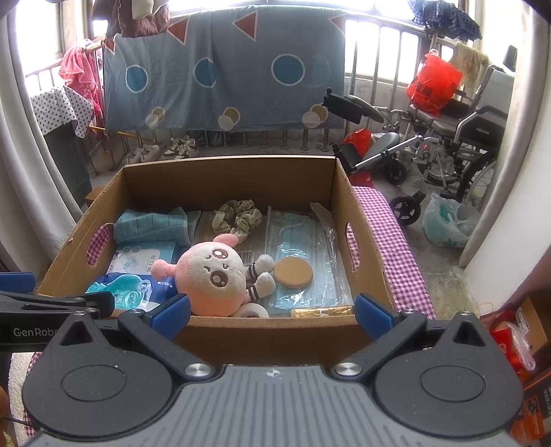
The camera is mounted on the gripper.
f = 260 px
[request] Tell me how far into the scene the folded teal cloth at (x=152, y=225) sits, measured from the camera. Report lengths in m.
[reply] 0.364 meters
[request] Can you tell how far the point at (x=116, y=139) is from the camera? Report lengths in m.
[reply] 1.680 meters
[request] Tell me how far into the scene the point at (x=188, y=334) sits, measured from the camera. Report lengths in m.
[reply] 0.195 meters
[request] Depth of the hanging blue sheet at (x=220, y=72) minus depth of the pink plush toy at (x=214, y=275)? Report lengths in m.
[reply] 1.097 meters
